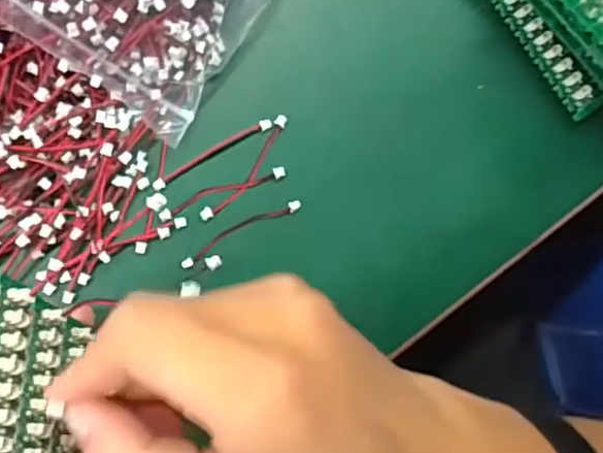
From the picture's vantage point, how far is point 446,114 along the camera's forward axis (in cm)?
30.9

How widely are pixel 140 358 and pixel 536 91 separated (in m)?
0.228

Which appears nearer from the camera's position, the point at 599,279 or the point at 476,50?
the point at 476,50

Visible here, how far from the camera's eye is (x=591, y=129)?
308mm

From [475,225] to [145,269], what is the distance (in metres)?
0.152

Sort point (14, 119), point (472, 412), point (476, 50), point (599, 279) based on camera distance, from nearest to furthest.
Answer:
point (472, 412) → point (14, 119) → point (476, 50) → point (599, 279)

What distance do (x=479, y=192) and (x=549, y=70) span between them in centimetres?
6.2

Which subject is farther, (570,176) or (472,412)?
(570,176)

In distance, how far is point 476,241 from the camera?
30.7 cm

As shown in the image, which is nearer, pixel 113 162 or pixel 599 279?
pixel 113 162

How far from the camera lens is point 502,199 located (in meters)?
0.309

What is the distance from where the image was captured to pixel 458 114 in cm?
30.9

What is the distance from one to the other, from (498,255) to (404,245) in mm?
43

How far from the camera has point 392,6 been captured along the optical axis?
1.011 feet

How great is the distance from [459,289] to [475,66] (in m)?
0.103

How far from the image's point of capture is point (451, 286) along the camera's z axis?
30.2 centimetres

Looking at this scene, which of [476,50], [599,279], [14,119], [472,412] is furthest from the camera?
[599,279]

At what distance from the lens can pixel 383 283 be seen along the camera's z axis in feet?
0.998

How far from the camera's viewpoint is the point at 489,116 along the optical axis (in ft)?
1.007

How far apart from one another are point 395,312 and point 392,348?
0.016 m

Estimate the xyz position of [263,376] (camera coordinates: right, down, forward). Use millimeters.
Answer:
(-9, 35, 154)

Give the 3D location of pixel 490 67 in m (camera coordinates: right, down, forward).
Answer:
(0.086, -0.073, 0.305)

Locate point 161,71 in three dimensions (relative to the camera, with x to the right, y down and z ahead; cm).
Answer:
(-5.8, -6.4, 26.8)
